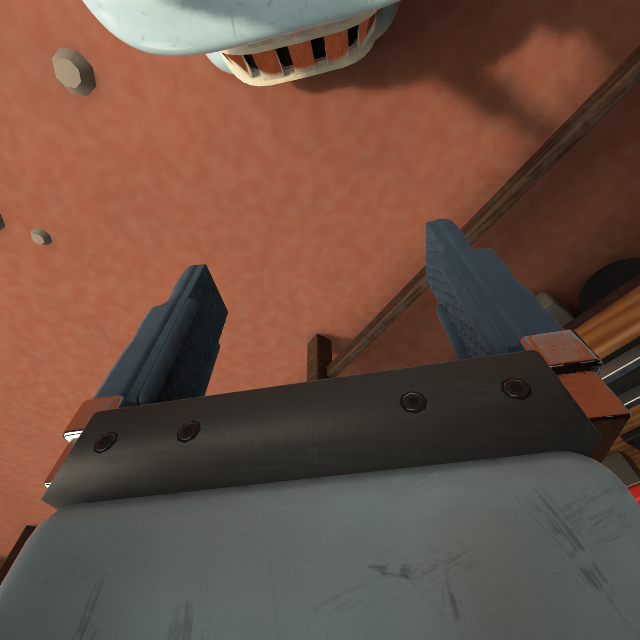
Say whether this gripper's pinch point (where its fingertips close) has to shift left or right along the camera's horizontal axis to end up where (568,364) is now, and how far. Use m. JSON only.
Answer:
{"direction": "right", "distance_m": 0.053}

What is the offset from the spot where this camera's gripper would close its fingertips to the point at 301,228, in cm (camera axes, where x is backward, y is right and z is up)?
(-98.8, -6.2, 28.7)

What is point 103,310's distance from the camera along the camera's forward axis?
1.34 m

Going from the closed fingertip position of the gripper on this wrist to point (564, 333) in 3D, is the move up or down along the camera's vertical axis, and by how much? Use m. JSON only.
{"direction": "down", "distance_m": 0.025}

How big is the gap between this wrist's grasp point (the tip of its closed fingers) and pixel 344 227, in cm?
103.2

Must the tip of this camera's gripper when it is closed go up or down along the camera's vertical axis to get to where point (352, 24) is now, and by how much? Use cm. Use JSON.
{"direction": "up", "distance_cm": 49.1}

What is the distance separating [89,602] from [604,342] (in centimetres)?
55.1

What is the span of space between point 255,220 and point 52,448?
75.37 inches

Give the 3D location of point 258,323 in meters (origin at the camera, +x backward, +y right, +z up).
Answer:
(-1.395, -0.255, -0.014)

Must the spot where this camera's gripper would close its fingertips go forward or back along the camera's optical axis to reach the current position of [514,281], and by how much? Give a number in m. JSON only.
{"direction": "back", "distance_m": 0.055}

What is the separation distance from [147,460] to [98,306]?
1526 mm

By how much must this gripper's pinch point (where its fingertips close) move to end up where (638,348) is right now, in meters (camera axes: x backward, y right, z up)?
(-0.263, 0.393, -0.057)

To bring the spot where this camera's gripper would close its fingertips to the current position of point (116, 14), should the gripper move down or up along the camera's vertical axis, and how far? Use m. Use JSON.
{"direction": "up", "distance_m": 0.356}

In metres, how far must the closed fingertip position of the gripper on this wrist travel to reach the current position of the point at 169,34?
0.48

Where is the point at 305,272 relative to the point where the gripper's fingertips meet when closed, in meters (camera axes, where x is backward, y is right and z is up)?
(-1.094, -0.053, 0.153)

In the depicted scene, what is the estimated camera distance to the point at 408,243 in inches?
46.40

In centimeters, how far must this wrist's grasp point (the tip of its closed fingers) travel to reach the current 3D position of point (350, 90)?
95.7

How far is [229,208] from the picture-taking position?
109.4cm

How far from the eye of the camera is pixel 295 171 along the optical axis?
1.03 meters

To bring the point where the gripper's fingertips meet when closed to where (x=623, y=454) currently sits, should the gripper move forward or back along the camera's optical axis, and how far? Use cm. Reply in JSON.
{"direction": "forward", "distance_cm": 41.6}
